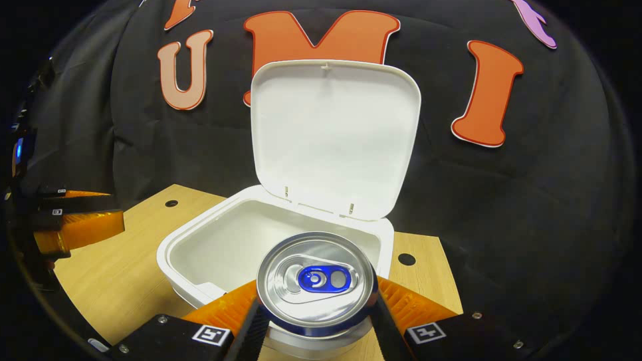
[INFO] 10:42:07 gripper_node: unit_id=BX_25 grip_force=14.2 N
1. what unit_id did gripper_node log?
BX_25
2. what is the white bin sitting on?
a light wooden table
3. Can you tell me whether the can at <314, 283> or the open bin at <201, 255> is closer to the camera?
the can
4. Tell me the distance between the camera and the spot at <431, 143>. Measure in inches. A rough figure will do.
approximately 18 in
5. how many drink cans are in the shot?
one
6. how much farther is the spot at <269, 213> compared to the spot at <407, 94>
Measure in inches. A rough figure will do.
approximately 4 in
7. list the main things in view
drink can, white bin with lid, orange gripper fingers, wooden table, letter cutouts, black cloth
